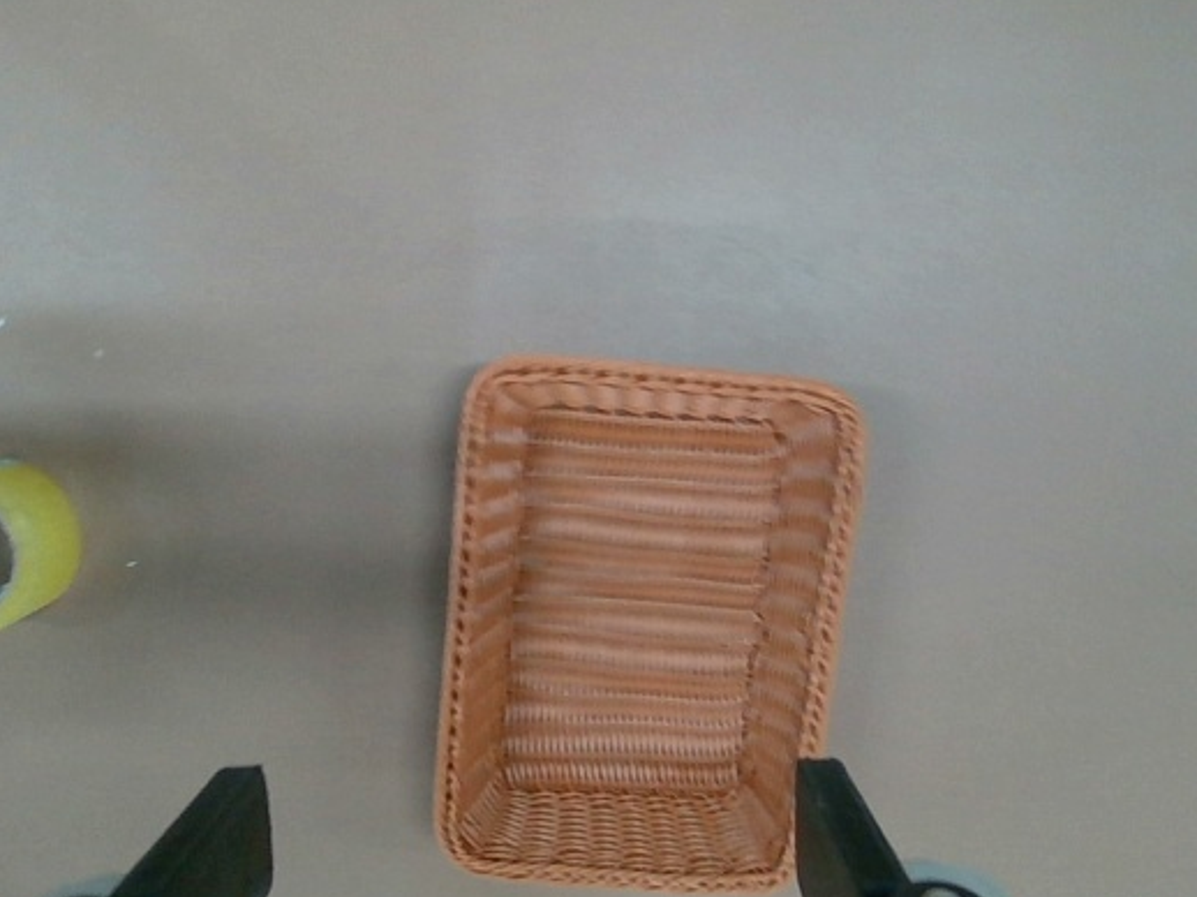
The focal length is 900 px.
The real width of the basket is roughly 241 mm.
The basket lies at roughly 598 mm from the camera.
